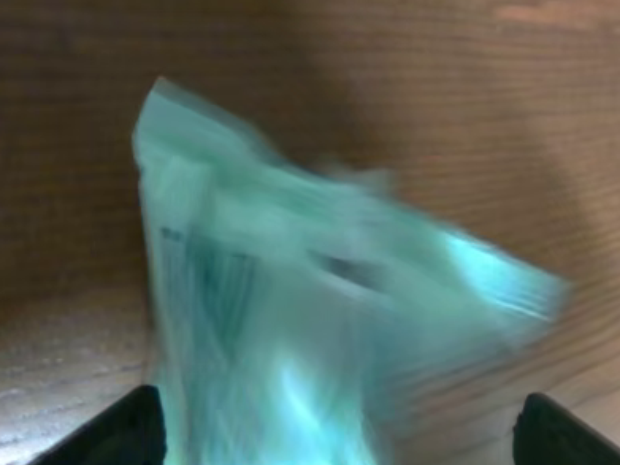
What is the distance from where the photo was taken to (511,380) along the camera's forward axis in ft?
0.655

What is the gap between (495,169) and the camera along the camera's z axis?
0.191m

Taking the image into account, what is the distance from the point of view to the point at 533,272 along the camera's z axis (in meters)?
0.202

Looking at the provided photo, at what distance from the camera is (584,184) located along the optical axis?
0.706 ft

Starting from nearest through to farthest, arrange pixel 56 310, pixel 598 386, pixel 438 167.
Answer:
pixel 56 310
pixel 438 167
pixel 598 386

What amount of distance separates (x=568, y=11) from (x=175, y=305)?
19.3cm

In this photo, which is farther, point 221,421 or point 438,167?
point 438,167

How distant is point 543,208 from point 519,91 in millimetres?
48

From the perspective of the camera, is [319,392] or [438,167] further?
[438,167]

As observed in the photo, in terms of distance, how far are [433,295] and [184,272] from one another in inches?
3.43

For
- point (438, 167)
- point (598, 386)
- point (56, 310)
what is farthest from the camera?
point (598, 386)

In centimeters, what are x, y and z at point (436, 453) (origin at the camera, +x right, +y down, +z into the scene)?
(4.6, 8.0, 18.3)

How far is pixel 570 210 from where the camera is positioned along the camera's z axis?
0.212 metres

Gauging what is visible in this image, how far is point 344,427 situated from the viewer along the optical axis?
0.520 feet

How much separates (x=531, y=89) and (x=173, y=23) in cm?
13.8

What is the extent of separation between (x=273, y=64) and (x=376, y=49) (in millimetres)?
37

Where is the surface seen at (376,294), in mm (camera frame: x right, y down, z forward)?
(21, 20, 163)

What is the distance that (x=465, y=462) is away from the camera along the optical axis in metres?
0.190

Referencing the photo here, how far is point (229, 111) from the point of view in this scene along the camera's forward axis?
14.3 cm

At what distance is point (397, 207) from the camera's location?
17.0 cm

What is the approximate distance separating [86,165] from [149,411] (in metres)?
0.064

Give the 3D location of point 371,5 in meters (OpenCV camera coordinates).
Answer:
(0.020, -0.072, 0.162)
